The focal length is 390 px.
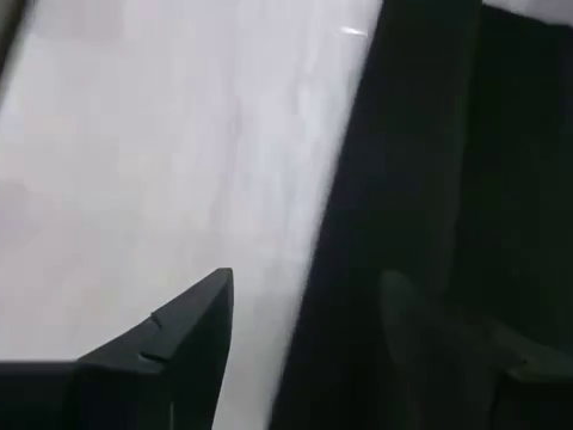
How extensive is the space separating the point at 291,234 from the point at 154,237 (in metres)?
0.066

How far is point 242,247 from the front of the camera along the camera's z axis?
0.185 m

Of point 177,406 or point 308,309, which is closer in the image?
point 177,406

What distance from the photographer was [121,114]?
0.202 m

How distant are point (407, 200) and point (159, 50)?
15.5 centimetres

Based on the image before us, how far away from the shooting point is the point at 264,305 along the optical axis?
0.178 m

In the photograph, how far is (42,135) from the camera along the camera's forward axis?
196 mm

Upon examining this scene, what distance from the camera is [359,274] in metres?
0.181

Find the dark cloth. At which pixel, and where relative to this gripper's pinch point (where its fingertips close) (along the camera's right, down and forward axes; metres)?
(535, 179), offset (0.115, -0.036, 0.085)

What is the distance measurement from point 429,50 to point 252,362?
18.5 cm

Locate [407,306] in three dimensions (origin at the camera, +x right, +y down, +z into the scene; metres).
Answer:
(0.028, 0.021, 0.091)

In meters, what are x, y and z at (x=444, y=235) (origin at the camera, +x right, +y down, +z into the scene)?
(0.074, 0.010, 0.186)

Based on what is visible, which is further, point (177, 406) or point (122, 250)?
point (122, 250)

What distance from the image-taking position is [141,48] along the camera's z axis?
0.698ft

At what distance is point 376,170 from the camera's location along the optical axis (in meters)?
0.196

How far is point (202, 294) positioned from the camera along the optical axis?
0.085 m

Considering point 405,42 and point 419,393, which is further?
point 405,42

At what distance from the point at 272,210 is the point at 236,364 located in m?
0.072
